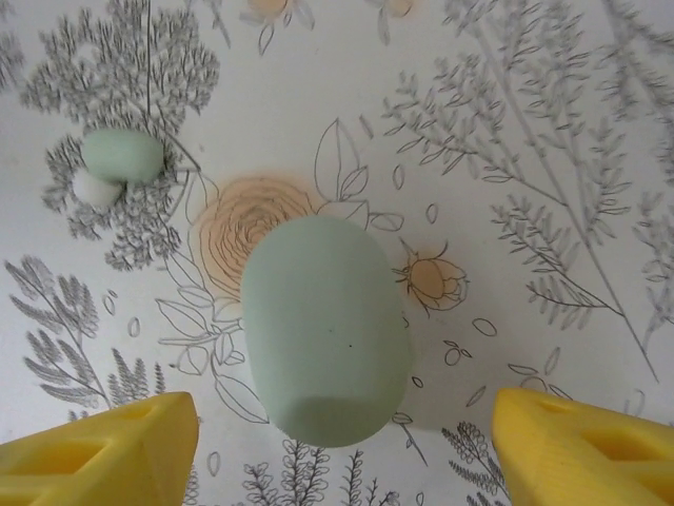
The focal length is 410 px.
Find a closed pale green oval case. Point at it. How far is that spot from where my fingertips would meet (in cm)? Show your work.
Where the fingertips would meet: pixel (345, 409), depth ≈ 9.3 cm
Closed pale green oval case: pixel (324, 327), depth ≈ 10.0 cm
Ahead = object depth - fingertip depth = 10.0 - 9.3 = 0.7 cm
Right of the fingertips ≈ -0.5 cm
Down from the fingertips ≈ -1.8 cm
Total distance = sqrt(ahead^2 + right^2 + down^2) = sqrt(0.7^2 + (-0.5)^2 + (-1.8)^2) = 2.0 cm
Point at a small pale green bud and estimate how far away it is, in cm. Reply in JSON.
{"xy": [122, 158], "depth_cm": 11.5}
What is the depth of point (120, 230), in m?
0.13
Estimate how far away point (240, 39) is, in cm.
13.0
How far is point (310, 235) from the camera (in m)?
0.10
